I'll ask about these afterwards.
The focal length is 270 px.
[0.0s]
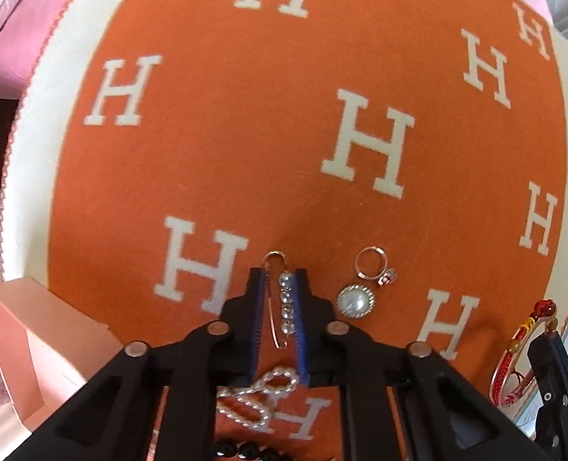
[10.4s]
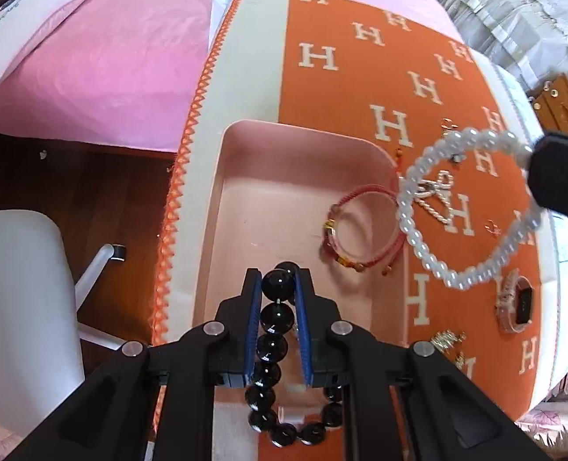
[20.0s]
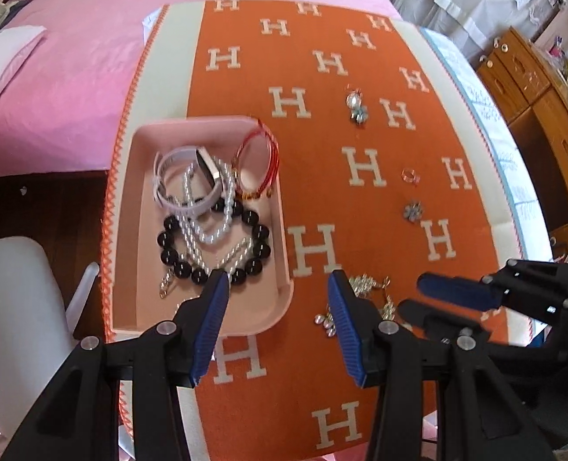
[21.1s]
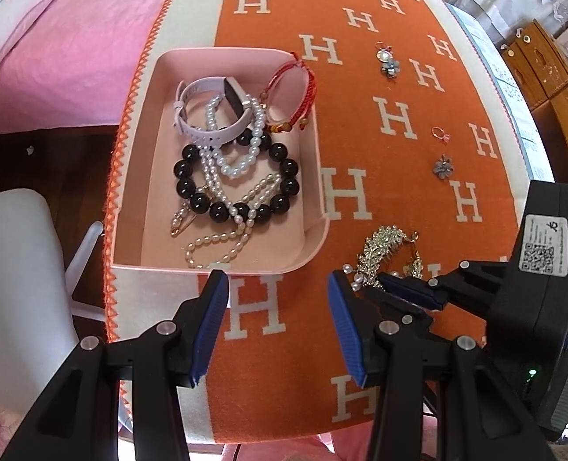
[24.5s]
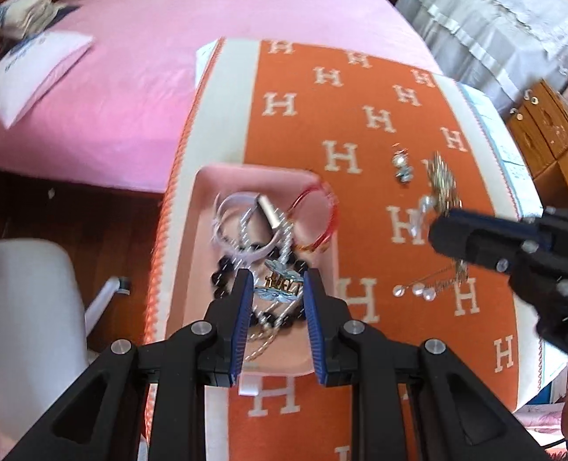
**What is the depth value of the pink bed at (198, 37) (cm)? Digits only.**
62.4

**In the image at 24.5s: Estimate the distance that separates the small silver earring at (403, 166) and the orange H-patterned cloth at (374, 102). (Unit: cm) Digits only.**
14.0

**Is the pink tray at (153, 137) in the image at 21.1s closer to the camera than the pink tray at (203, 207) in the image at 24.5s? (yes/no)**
yes

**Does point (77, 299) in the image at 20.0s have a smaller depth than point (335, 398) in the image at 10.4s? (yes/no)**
no

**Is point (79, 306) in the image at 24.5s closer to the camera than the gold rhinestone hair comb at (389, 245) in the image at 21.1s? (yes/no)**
no

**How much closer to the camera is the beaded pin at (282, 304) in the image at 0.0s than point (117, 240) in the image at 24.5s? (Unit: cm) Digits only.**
77.3

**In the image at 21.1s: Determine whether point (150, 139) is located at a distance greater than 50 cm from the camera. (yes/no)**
no

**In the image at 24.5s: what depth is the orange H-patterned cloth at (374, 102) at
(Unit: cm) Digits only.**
38.6

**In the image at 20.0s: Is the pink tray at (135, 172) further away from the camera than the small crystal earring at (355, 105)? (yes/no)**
no

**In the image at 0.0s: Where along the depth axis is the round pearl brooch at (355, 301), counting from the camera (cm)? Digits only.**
13.5

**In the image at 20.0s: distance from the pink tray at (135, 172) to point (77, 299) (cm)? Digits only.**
76.4

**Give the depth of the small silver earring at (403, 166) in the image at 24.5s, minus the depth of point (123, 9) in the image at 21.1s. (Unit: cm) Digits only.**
-6.0

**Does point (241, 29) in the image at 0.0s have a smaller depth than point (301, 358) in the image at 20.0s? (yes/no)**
yes

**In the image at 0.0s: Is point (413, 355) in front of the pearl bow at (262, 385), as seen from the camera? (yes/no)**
yes

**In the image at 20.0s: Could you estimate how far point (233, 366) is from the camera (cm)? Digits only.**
21.0

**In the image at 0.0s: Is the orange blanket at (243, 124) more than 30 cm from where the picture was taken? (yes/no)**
no

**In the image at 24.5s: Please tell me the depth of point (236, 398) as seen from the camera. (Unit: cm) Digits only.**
20.8

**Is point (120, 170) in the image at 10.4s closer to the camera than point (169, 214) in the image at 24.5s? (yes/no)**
no

